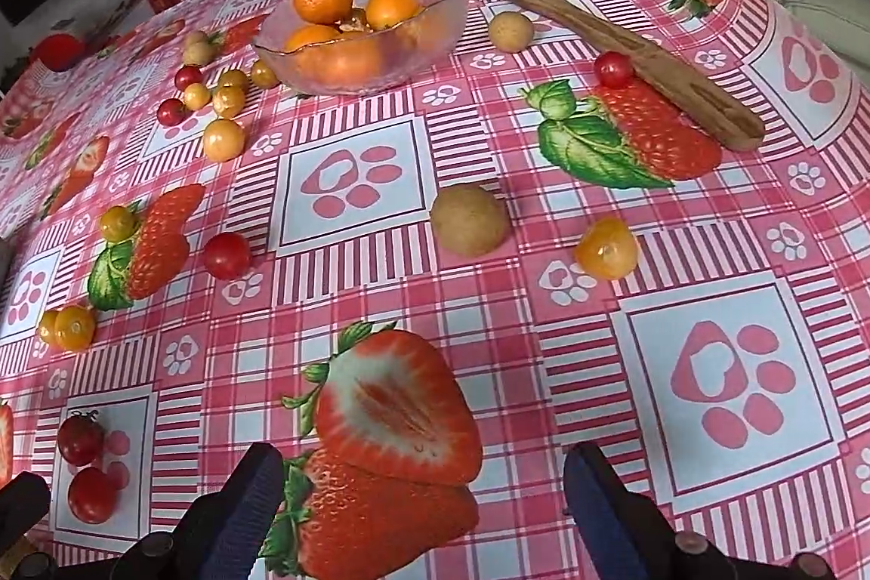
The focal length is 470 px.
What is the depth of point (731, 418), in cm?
12.1
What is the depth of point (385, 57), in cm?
19.5
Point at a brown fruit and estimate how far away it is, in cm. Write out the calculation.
Position in the image: (469, 217)
Edges: (458, 184), (480, 256)
Apparent size = sqrt((480 - 458)^2 + (256 - 184)^2) = 75 px
True size: about 2.6 cm
Distance from the camera = focal length * true size / apparent size = 470 * 2.6 / 75 = 16.3 cm
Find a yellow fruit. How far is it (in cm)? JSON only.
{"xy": [196, 95], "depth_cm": 26.8}
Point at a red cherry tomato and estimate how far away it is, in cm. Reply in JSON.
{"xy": [91, 491], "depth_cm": 14.2}
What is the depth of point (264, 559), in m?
0.134
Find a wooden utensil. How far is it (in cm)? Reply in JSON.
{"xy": [720, 115], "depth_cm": 16.3}
